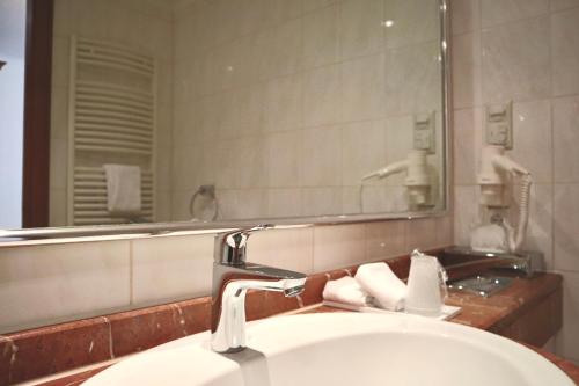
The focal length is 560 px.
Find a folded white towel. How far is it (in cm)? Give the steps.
Location: (382, 285)
Edge pixels: (360, 266), (403, 305)
Size in pixels = sqrt((403 - 360)^2 + (305 - 266)^2) = 58 px
Physical size: about 9.5 cm
Depth = focal length * physical size / size in pixels = 560 * 9.5 / 58 = 91.7 cm
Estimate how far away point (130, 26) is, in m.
0.781
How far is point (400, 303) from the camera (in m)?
0.896
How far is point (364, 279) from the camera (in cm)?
92.1
